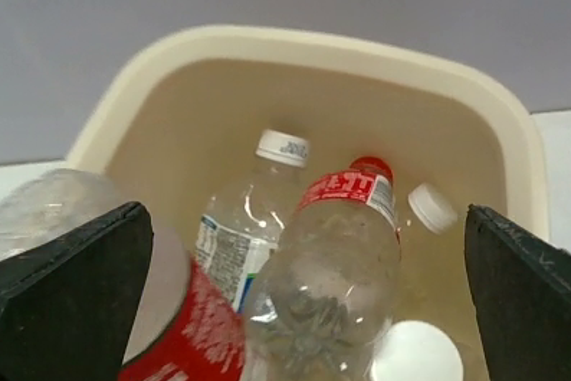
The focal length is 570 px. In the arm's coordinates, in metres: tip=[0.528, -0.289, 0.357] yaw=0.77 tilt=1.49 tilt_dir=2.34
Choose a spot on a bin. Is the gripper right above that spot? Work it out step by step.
Bin: at (309, 43)
Spot straight below the gripper: (315, 318)
Error right in the picture ≈ -0.003 m
Error up in the picture ≈ 0.131 m
Picture right, in the arm's axes = (cos(yaw), sin(yaw)) = (cos(0.77), sin(0.77)) = (0.718, 0.696)
Picture up, in the arm's axes = (-sin(yaw), cos(yaw)) = (-0.696, 0.718)
Move = error right × picture right + error up × picture up = -0.003 × (0.718, 0.696) + 0.131 × (-0.696, 0.718) = (-0.093, 0.092) m
Goal = tip + move = (0.528, -0.289) + (-0.093, 0.092) = (0.435, -0.197) m
Distance to move = √((-0.093)² + 0.092²) = 0.131 m
Lined up (within 0.02 m)? 0.131 ≥ 0.02, so no
